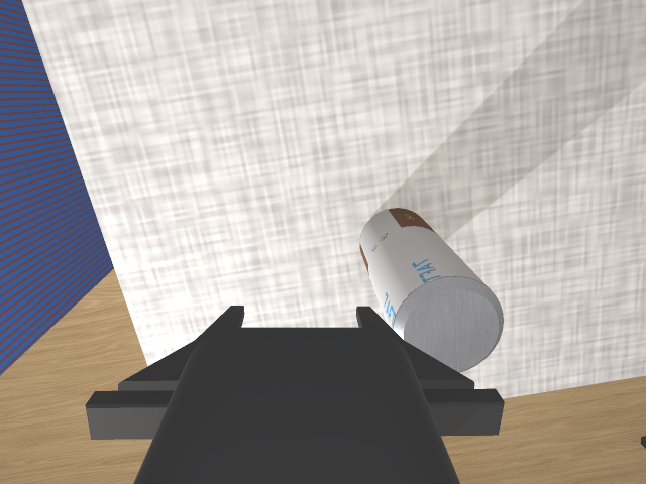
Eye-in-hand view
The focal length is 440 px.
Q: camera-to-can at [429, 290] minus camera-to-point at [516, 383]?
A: Looks like -18.0 centimeters.
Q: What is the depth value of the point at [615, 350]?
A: About 37.2 centimeters.
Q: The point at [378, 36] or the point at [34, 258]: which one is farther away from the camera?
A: The point at [34, 258] is further.
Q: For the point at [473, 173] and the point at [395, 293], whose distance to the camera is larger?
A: That would be the point at [473, 173].
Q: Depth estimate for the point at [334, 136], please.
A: Somewhere near 30.4 centimeters.
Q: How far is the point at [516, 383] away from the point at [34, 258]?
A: About 70.4 centimeters.
